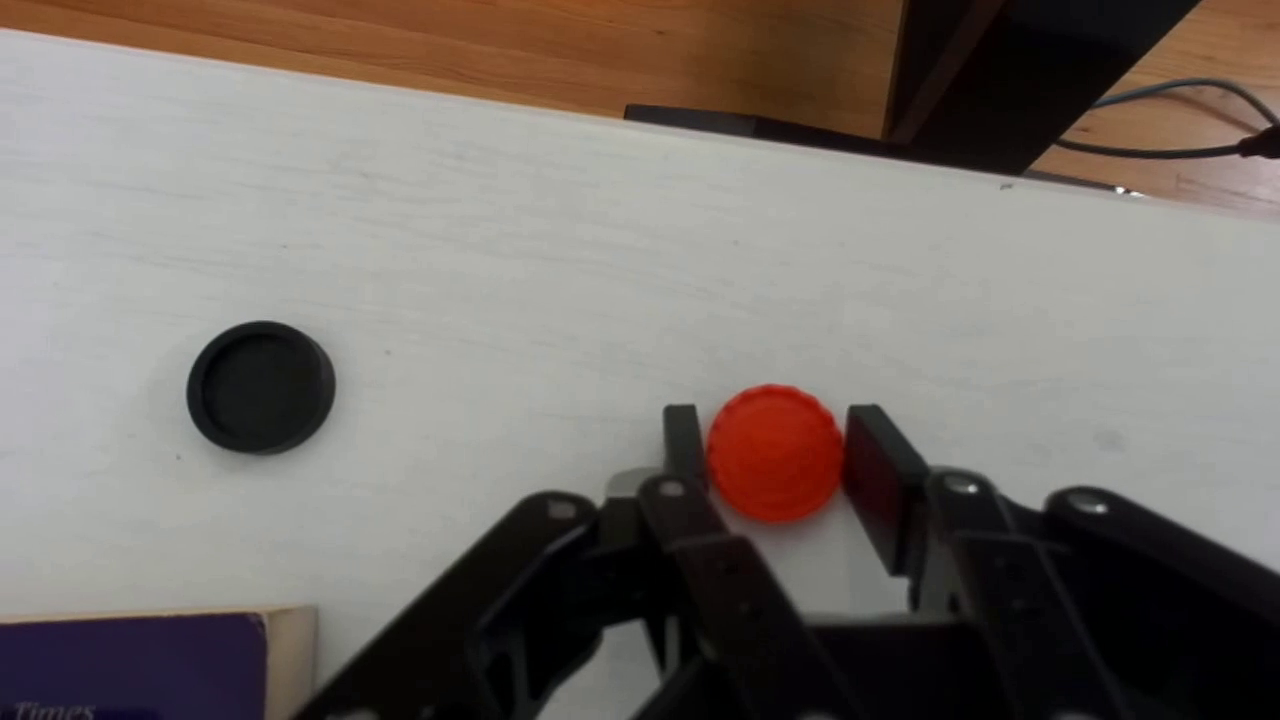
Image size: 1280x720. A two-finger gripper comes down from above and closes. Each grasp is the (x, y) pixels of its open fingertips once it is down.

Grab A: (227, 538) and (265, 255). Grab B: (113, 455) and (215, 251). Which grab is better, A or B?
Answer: A

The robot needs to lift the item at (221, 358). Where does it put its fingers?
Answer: [[212, 496], [319, 291]]

